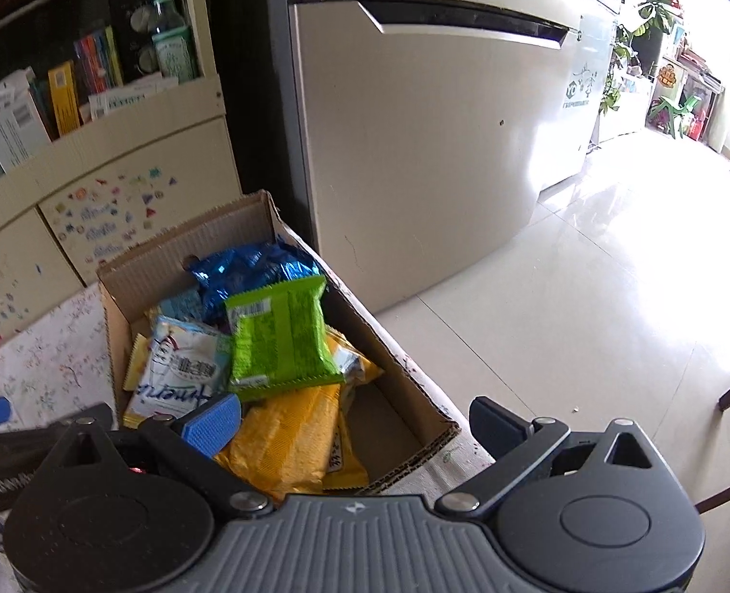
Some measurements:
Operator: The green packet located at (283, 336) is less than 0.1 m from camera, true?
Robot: Nope
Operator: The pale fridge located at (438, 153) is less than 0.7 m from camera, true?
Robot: Yep
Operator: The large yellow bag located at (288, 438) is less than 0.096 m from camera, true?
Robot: Nope
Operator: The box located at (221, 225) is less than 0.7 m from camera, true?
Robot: Yep
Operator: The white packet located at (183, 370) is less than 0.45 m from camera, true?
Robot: Yep
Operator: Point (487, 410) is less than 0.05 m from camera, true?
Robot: Nope
